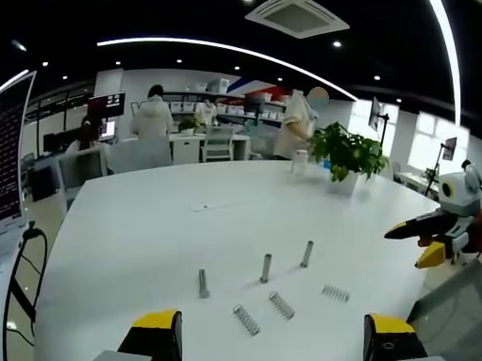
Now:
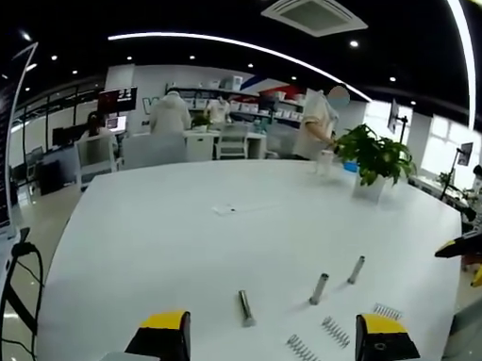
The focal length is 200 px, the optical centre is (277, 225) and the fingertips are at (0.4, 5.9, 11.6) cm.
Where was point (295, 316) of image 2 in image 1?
[246, 291]
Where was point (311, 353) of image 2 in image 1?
[253, 321]
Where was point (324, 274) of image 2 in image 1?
[267, 255]
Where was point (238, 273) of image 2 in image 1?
[207, 258]
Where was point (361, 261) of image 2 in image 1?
[310, 246]
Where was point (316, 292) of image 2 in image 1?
[264, 272]
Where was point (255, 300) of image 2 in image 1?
[212, 278]
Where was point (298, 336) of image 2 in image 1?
[243, 307]
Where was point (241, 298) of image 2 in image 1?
[200, 275]
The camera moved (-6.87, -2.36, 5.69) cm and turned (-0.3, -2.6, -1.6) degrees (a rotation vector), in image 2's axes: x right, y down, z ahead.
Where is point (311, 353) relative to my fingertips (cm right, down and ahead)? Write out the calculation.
In image 1: (253, 321)
Lens distortion: too large to triangulate
Estimated depth ≈ 21.8 cm
Right of the camera ≈ 4.5 cm
Down from the camera ≈ 16.8 cm
Offset = (right, down, depth) − fingertips = (4.5, 16.8, 21.8) − (0.4, 5.9, 11.6) = (4.1, 10.9, 10.2) cm
Between the fingers? no
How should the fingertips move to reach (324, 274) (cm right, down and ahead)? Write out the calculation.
In image 1: (267, 255)
Lens distortion: small
With the camera's turn undone = (267, 255) rotated by (0.3, 2.6, 1.6) degrees = (275, 254)
Parallax in x = 275 − 324 = -49 px
Pixels from centre = 275 − 277 = -2 px
Depth = (focal length × move right − pixels from centre × move ahead) ÷ parallax = (200 × (-6.87) − (-2) × 5.69) ÷ (-49) = (-1374 − (-11.38)) ÷ (-49) = -1362.62 ÷ (-49) = 27.8 cm
Right of the camera ≈ 6.8 cm
Down from the camera ≈ 7.2 cm
Offset = (right, down, depth) − fingertips = (6.8, 7.2, 27.8) − (0.4, 5.9, 11.6) = (6.4, 1.3, 16.2) cm
Between the fingers? no
